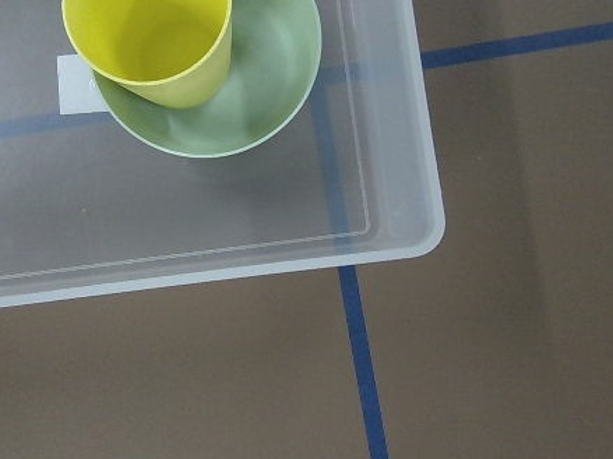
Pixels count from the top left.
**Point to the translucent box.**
<415, 205>

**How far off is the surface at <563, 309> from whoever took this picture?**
That's 37.1 centimetres.

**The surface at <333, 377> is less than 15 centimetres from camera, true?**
No.

